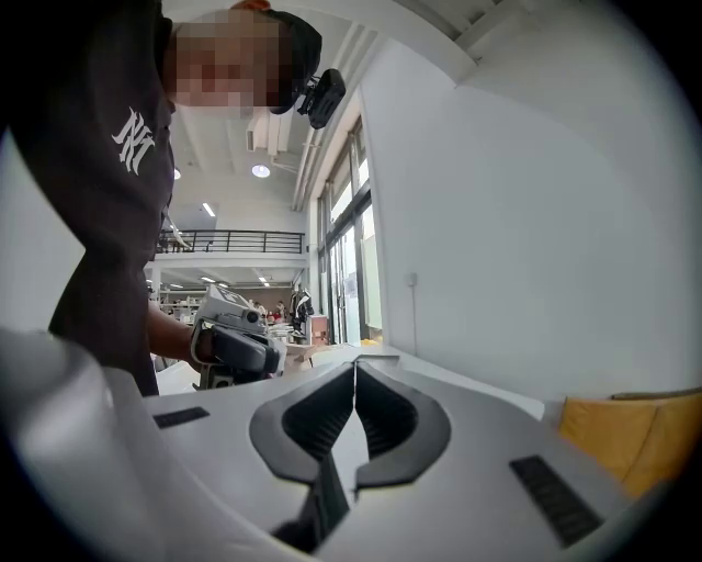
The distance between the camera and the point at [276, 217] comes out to 5.270 metres.
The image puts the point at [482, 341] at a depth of 0.667 metres.
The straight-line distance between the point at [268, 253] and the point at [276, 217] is 1.300 metres.
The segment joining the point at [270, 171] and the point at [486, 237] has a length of 6.211 metres.
